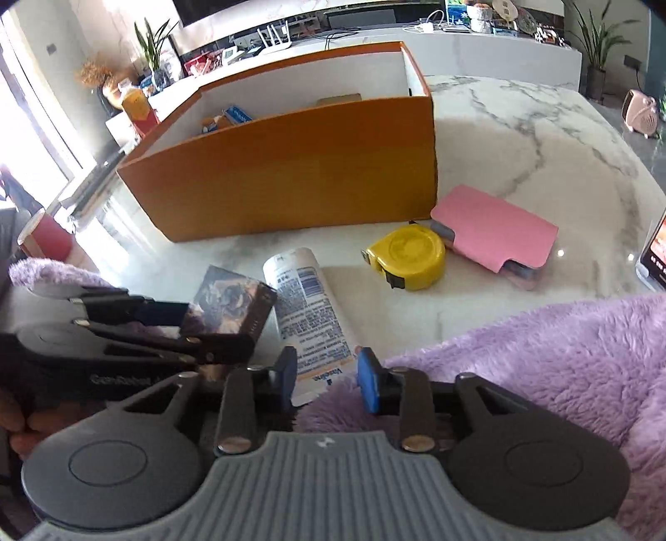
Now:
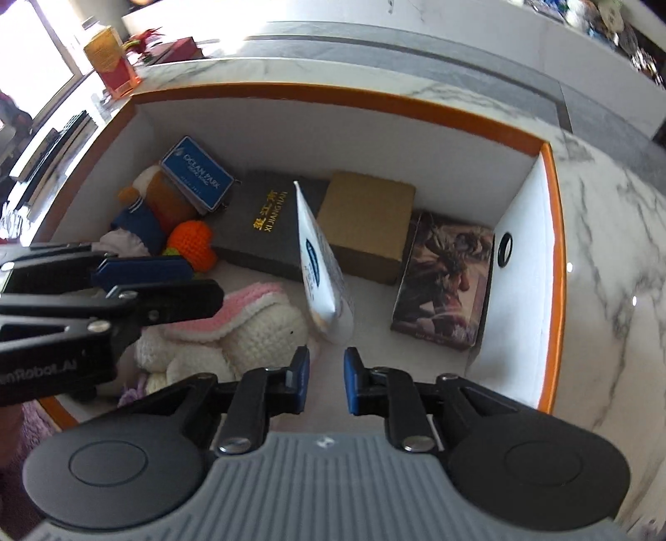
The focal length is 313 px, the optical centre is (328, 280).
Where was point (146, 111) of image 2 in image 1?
[209, 94]
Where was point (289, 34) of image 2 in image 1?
hidden
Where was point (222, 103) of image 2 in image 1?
[258, 77]
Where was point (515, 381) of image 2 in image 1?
[417, 92]
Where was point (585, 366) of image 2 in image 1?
[506, 145]
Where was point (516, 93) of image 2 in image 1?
hidden
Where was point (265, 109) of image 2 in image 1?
[280, 73]
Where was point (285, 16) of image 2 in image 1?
hidden
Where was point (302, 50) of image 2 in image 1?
hidden
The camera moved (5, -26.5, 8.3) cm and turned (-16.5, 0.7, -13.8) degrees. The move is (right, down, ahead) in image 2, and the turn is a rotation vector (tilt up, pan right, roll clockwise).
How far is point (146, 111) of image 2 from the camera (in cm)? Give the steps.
Match in image 1: (209, 94)
Lens distortion: too large to triangulate
Depth by eye ≈ 19.4 cm
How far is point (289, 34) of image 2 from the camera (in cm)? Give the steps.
Match in image 1: hidden, so can't triangulate
Depth by eye ≈ 118.1 cm
